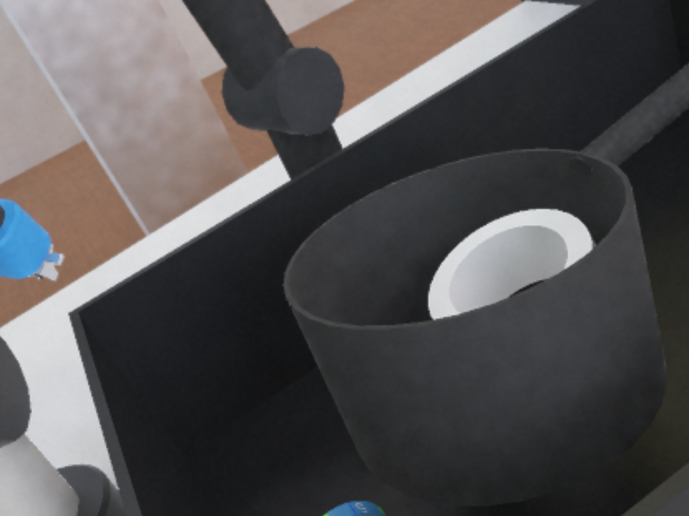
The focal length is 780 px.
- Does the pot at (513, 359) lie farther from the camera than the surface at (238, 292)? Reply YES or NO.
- NO
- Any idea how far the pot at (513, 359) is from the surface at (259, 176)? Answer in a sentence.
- The real-world distance between the pot at (513, 359) and the surface at (259, 176) is approximately 74.3 centimeters.
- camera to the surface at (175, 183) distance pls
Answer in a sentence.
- The estimated depth of the surface at (175, 183) from the camera is 205.4 centimeters.
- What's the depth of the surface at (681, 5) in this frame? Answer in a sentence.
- The surface at (681, 5) sits 70.2 centimeters from the camera.
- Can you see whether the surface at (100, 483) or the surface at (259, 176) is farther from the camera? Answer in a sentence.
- Of the surface at (100, 483) and the surface at (259, 176), the one farther from the camera is the surface at (259, 176).
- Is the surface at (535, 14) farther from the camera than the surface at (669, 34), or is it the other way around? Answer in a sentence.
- Of the surface at (535, 14) and the surface at (669, 34), the one farther from the camera is the surface at (535, 14).
